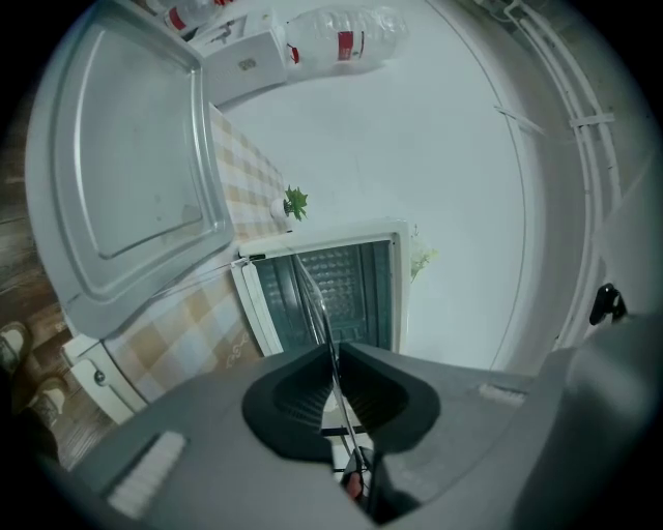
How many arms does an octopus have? An octopus has eight arms.
How big is the depth gap between pixel [476, 238] and the point at [332, 286]? Roughly 11.4 cm
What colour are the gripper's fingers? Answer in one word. Black
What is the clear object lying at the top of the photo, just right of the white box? It is a clear plastic bottle with a red label.
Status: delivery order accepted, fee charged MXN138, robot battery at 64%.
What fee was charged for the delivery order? The fee charged was MXN138.
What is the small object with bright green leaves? A small plant
